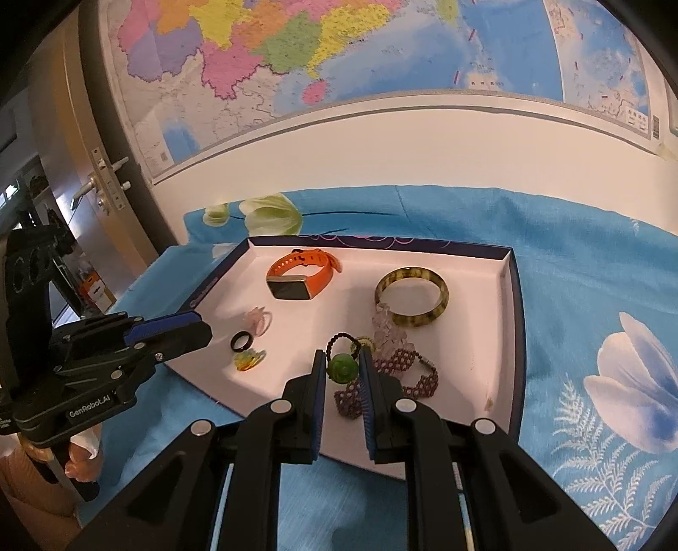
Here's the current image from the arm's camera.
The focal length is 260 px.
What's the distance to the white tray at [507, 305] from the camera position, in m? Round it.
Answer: 0.17
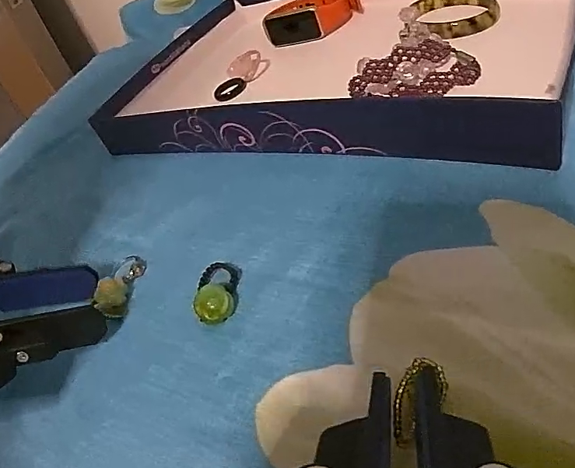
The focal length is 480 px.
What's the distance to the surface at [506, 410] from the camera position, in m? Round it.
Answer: 0.11
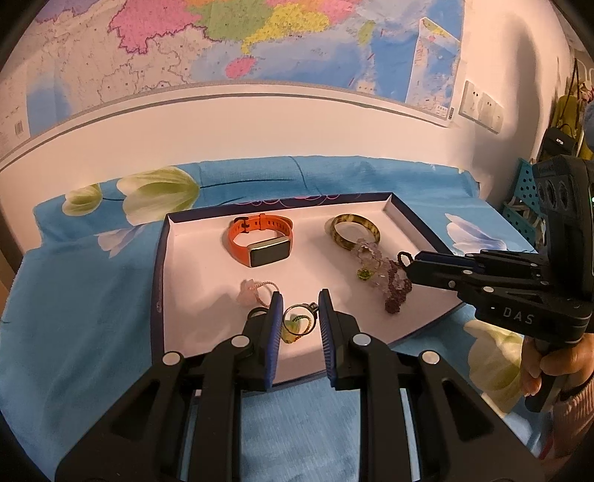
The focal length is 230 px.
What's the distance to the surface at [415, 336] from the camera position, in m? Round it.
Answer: 0.17
